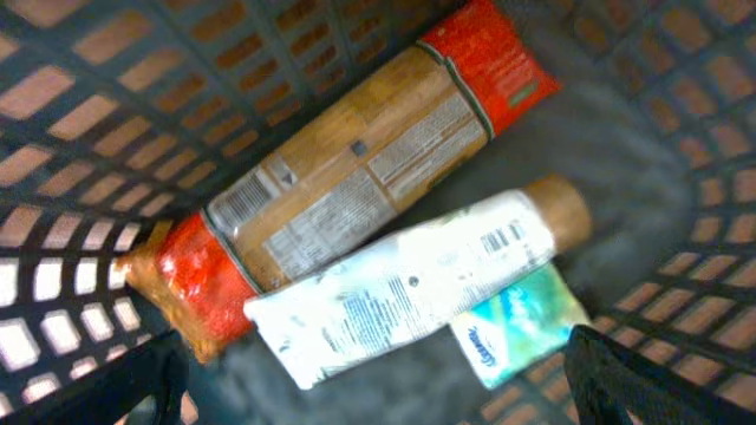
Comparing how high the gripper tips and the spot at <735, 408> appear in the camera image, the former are higher.
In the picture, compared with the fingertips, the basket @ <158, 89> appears higher.
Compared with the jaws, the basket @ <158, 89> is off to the left.
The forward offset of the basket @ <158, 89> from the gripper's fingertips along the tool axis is 4.5 in.
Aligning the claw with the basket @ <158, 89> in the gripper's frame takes 4.1 in left and 1.8 in up.
